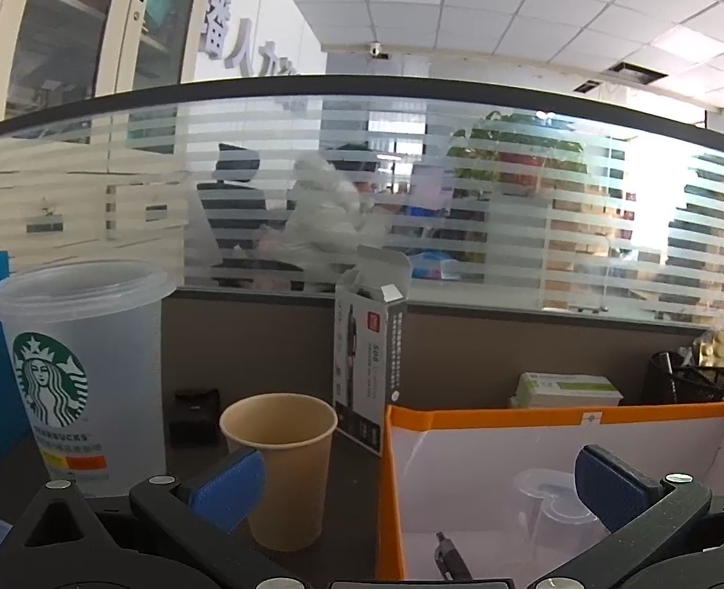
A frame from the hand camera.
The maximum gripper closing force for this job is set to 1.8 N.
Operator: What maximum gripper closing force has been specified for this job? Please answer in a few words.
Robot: 1.8 N
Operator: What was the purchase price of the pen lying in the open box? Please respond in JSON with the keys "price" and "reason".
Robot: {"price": null, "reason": "The purchase price cannot be determined from the photo."}
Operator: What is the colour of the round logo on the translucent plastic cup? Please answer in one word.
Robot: Green
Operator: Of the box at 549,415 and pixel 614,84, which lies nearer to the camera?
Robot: box at 549,415
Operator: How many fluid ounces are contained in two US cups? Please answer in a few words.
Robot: 16 US fluid ounces
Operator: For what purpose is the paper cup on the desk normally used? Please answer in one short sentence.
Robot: It is normally used for holding a beverage to drink.
